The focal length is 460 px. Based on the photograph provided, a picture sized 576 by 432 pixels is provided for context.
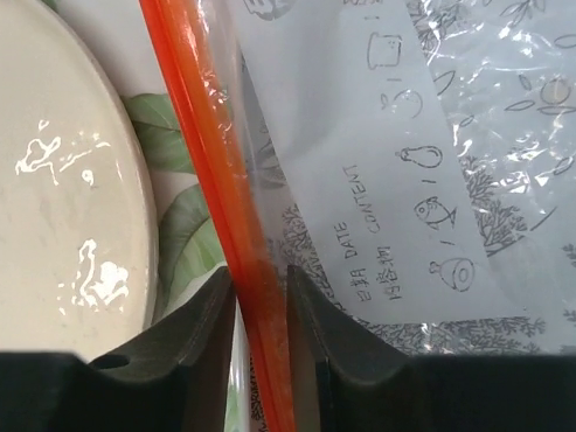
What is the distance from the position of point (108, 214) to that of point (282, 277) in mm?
64

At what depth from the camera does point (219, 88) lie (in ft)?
0.46

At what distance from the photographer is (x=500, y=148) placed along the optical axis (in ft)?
0.46

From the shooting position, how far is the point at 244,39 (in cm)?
14.1

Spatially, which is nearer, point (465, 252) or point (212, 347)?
point (212, 347)

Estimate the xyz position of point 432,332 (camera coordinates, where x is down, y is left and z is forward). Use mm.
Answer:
(39, -48, 155)

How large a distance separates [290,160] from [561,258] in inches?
3.43

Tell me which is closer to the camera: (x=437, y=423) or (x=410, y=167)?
(x=437, y=423)

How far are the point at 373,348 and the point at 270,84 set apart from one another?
0.299 feet

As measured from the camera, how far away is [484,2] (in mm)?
132

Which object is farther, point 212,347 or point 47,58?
point 47,58

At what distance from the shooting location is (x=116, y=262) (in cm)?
15.9

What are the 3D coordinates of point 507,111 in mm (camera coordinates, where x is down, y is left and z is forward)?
(-30, -64, 136)

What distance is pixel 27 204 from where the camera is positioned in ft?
0.55

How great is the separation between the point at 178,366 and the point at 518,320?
4.69 inches

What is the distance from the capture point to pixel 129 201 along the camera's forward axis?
0.15 m

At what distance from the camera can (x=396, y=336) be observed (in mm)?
159

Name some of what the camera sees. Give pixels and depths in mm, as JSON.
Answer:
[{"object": "zipper", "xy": [194, 84], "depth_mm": 135}]
